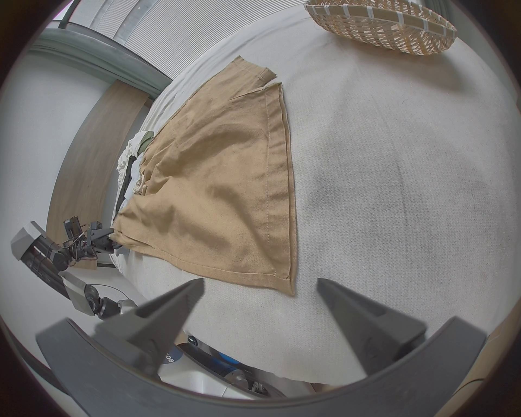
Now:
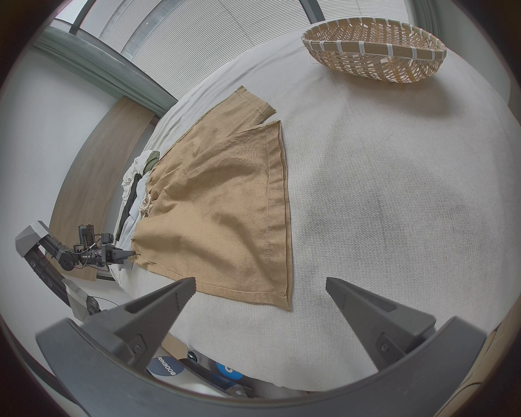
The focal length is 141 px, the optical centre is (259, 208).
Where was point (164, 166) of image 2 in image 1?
[158, 144]
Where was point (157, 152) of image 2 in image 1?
[151, 132]
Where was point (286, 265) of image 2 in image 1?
[289, 241]
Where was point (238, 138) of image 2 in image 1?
[235, 103]
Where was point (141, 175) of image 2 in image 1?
[135, 157]
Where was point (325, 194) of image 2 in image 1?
[336, 157]
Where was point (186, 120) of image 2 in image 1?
[181, 96]
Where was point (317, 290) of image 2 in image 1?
[326, 271]
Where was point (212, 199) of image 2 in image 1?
[205, 172]
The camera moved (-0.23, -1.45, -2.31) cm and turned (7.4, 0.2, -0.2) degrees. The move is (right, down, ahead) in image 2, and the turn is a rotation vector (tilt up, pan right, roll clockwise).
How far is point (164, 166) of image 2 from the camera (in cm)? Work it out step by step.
Match in image 1: (158, 144)
Lens distortion: too large to triangulate
Estimated depth ≈ 39.8 cm
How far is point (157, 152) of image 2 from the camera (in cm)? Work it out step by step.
Match in image 1: (151, 132)
Lens distortion: too large to triangulate
Estimated depth ≈ 55.5 cm
